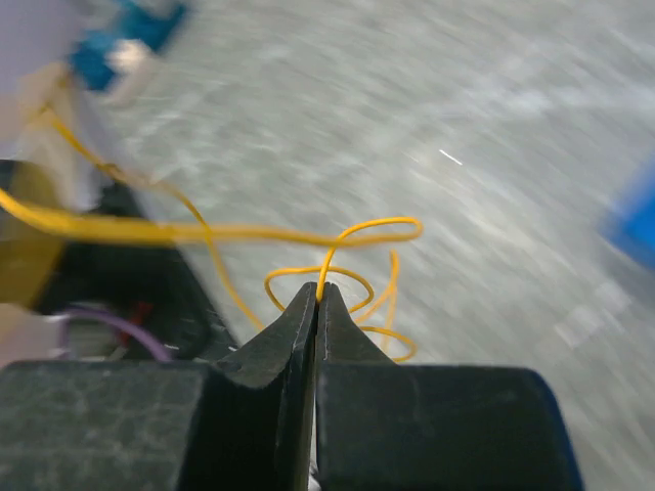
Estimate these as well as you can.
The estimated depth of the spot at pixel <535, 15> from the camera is 26.7 centimeters.
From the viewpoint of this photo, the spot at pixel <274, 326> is 10.1 centimeters away.
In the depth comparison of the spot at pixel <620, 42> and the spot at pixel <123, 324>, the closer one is the spot at pixel <620, 42>.
